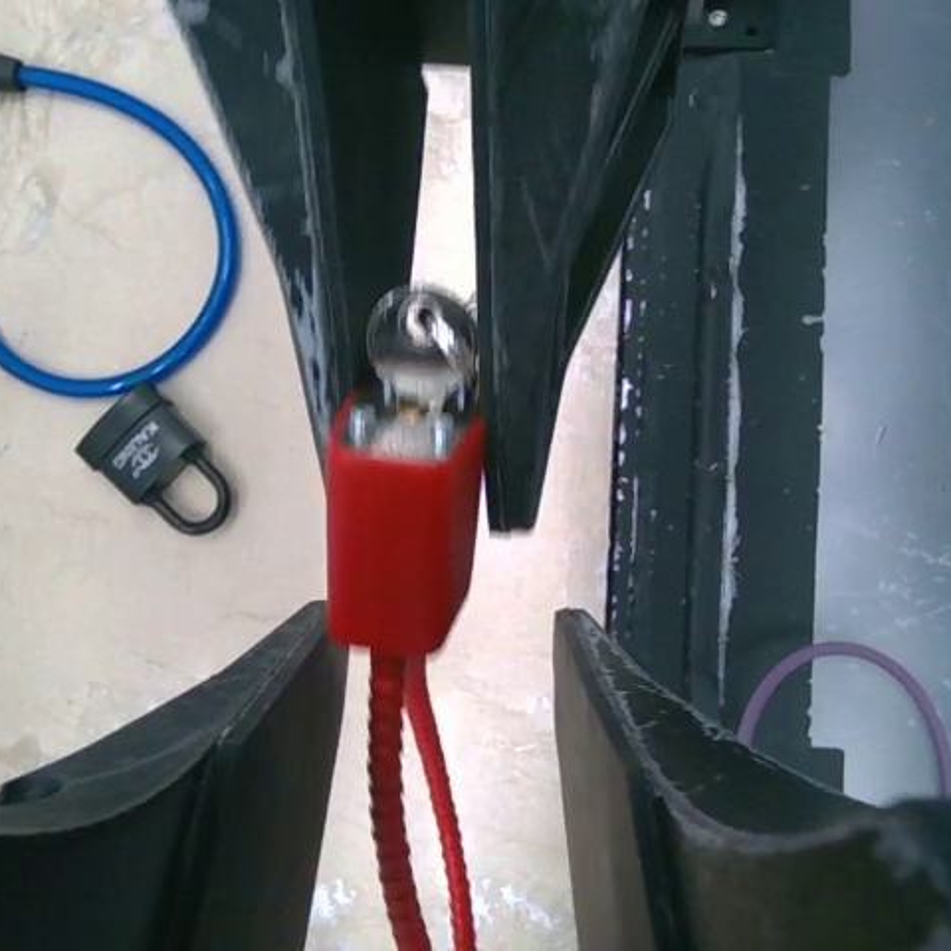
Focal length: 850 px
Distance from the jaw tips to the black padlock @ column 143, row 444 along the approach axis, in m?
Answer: 0.252
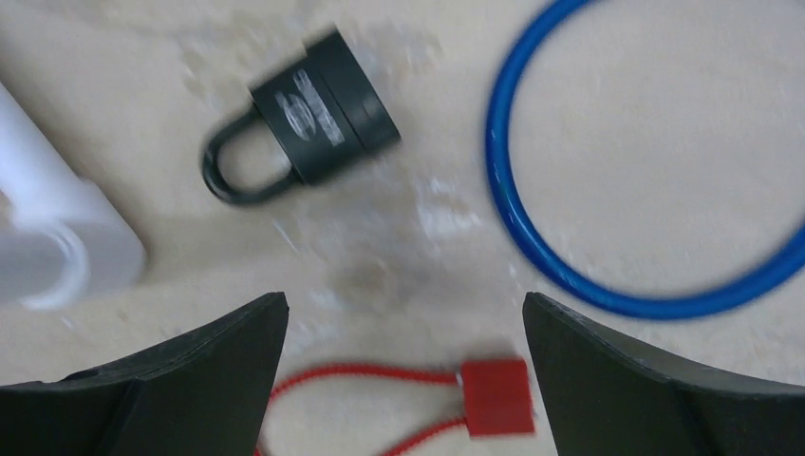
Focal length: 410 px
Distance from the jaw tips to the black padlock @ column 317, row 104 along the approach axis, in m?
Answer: 0.078
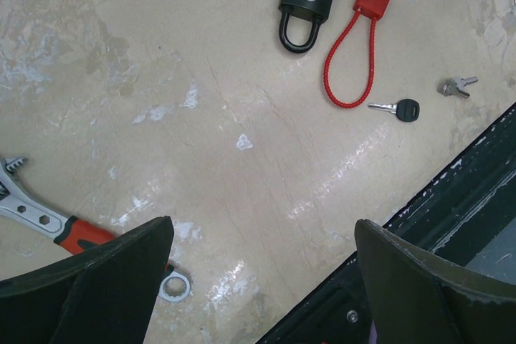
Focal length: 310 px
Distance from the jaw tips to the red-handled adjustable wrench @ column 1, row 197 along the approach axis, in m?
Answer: 0.087
